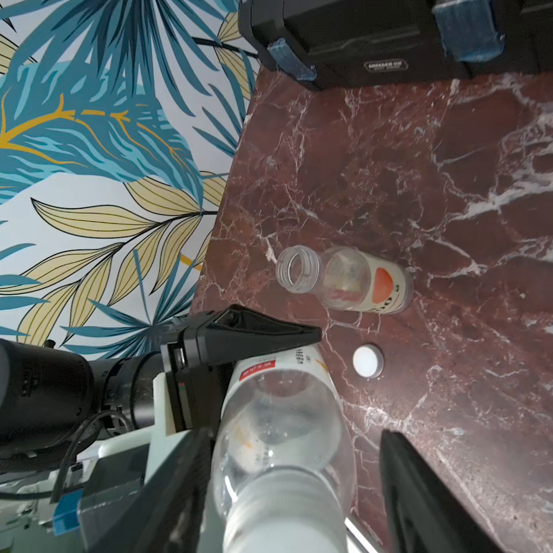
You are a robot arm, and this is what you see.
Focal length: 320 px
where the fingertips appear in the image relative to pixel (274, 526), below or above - Above
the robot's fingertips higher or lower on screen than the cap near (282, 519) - Higher
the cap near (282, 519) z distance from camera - 92 mm
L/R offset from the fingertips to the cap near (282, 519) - Left: 3 mm
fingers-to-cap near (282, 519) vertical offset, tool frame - Down: 14 mm
